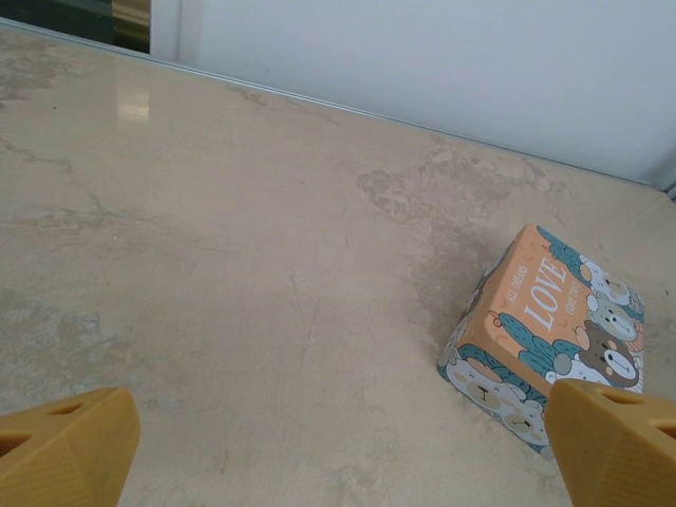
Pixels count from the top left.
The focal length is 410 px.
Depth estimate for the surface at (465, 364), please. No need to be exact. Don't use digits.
Three hundred twenty-two millimetres
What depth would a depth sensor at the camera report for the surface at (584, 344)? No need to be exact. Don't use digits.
Three hundred twenty-one millimetres
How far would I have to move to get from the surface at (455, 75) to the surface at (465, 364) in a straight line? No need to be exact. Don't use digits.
Four hundred ninety-nine millimetres
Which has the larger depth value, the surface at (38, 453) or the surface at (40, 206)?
The surface at (40, 206)
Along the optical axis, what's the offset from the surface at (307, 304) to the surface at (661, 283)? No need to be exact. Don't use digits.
Two hundred thirteen millimetres
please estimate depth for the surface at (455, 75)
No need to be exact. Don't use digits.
Six hundred forty-nine millimetres
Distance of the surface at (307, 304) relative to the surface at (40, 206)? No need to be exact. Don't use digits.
Two hundred twenty-seven millimetres
